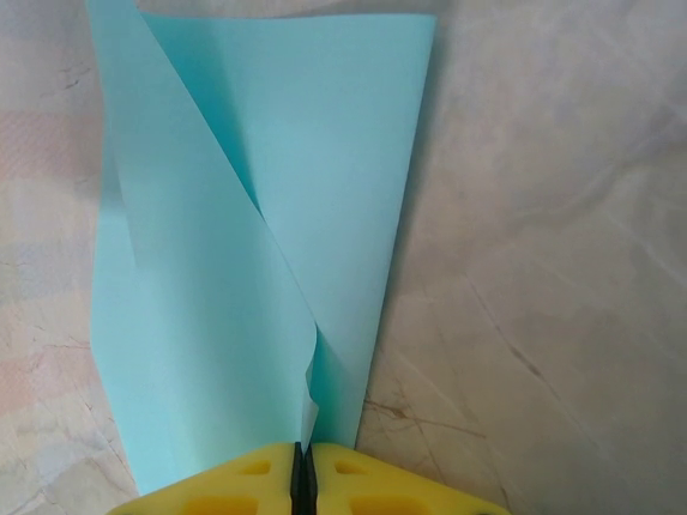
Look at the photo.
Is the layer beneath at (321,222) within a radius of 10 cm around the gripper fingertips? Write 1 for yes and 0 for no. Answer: 1
